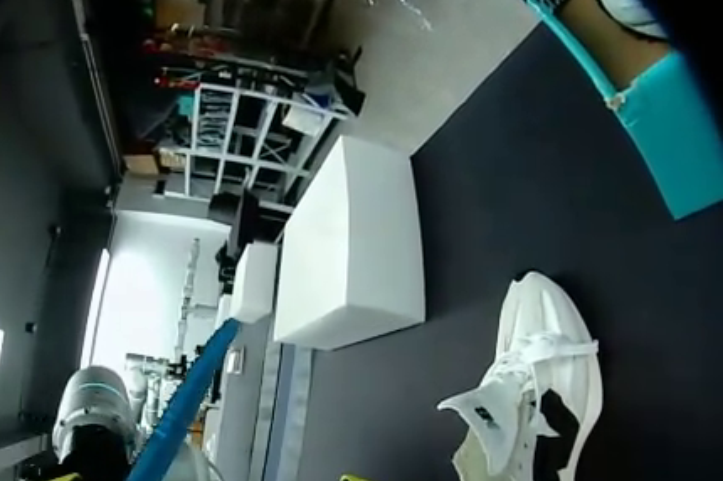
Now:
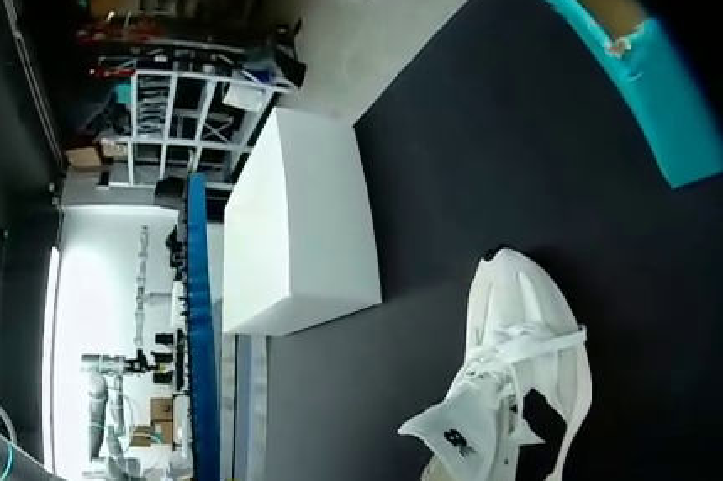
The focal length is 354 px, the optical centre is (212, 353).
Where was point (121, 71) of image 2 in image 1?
[186, 83]
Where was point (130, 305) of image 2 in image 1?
[174, 314]
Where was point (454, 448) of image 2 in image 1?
[483, 421]
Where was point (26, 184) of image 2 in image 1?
[82, 184]
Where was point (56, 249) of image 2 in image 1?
[106, 251]
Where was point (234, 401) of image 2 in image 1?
[272, 411]
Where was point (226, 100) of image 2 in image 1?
[285, 121]
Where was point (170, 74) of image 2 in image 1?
[233, 91]
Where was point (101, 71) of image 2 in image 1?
[166, 81]
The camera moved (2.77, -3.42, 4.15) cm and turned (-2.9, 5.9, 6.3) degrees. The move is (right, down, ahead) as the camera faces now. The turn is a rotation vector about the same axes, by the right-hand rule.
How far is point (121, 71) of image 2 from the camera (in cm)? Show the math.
Match in image 1: (186, 83)
Lens distortion: too large to triangulate
Estimated depth ≈ 224.4 cm
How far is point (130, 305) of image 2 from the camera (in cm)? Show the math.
Match in image 1: (174, 314)
Lens distortion: small
Without the rotation = (174, 314) rotated by (2.9, -5.9, -6.3) degrees = (131, 301)
Shift in y = 301 − 305 = -4 px, too small to triangulate
Estimated depth ≈ 450.5 cm
